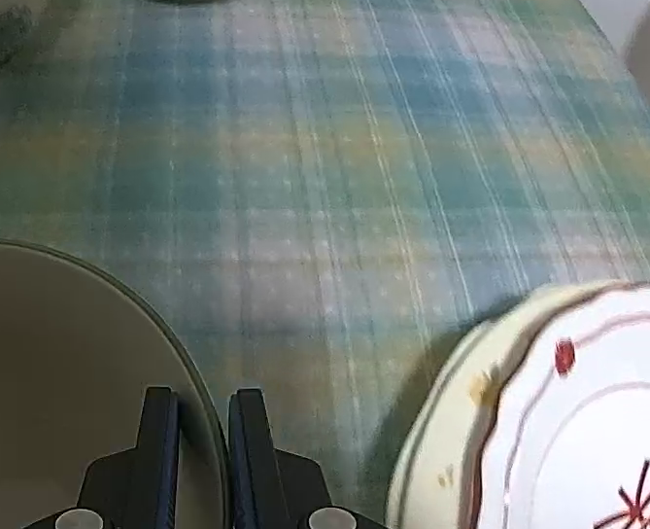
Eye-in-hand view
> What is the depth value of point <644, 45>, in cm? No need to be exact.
75 cm
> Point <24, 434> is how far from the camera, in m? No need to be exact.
0.14 m
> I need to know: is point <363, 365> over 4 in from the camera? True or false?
true
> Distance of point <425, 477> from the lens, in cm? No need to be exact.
18 cm
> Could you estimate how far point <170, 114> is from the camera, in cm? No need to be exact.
31 cm
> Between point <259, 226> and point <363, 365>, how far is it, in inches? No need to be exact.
3 in
